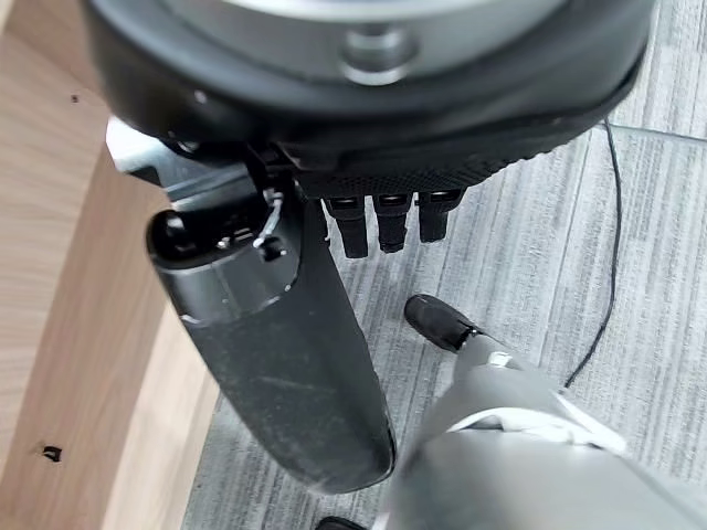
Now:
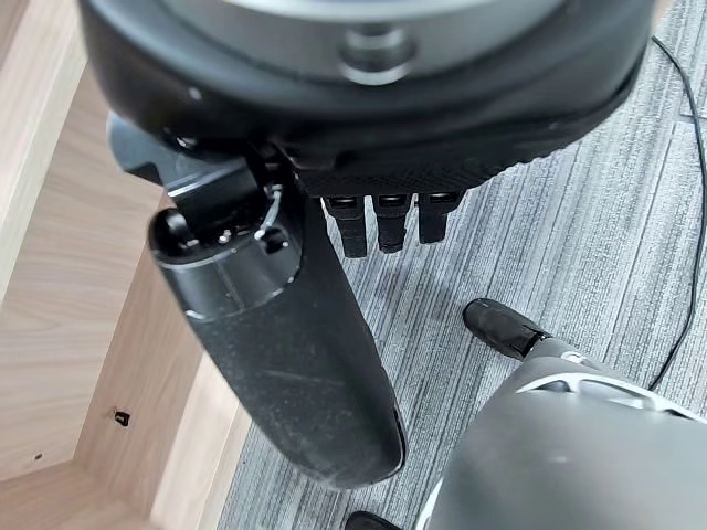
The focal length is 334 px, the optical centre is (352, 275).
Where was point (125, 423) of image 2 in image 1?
[56, 458]
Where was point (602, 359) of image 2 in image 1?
[541, 347]
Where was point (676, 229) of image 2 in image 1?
[596, 226]
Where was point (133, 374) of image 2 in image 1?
[62, 404]
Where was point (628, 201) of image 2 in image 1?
[554, 202]
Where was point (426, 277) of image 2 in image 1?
[380, 279]
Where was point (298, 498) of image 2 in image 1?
[260, 515]
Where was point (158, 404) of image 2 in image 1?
[95, 434]
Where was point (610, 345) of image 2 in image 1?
[547, 333]
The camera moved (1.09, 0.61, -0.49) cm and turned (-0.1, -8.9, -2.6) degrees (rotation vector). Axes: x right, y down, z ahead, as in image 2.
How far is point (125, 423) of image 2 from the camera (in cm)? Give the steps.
Same point in image 1: (56, 458)
Lens distortion: small
Without the rotation = (56, 458) rotated by (0.1, 8.9, 2.6) degrees = (131, 426)
Shift in x = 131 − 125 = 6 px, too small to triangulate
Depth by eye ≈ 63.4 cm
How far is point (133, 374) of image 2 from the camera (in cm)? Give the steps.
Same point in image 1: (62, 404)
Lens distortion: small
Without the rotation = (62, 404) rotated by (0.1, 8.9, 2.6) degrees = (138, 378)
Shift in x = 138 − 133 = 5 px, too small to triangulate
Depth by eye ≈ 64.0 cm
